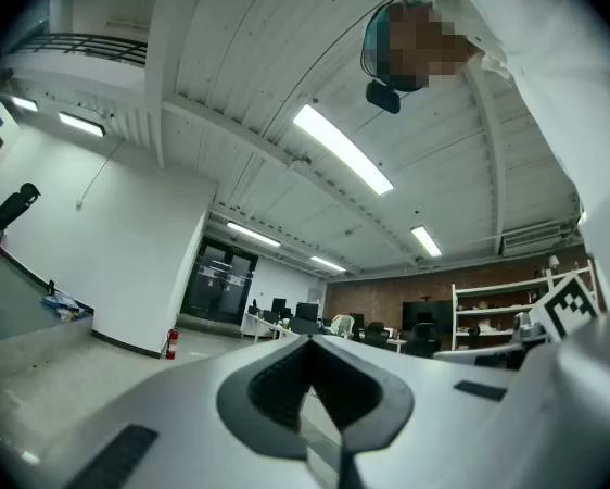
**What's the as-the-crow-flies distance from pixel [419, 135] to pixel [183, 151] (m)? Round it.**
Roughly 3.0 m

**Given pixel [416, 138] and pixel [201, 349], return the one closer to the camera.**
Pixel [416, 138]

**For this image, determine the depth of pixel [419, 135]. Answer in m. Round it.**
Roughly 1.3 m

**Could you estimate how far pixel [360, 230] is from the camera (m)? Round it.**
Roughly 3.2 m

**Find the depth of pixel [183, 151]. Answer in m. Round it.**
Roughly 2.0 m

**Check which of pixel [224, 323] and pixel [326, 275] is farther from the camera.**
Pixel [326, 275]

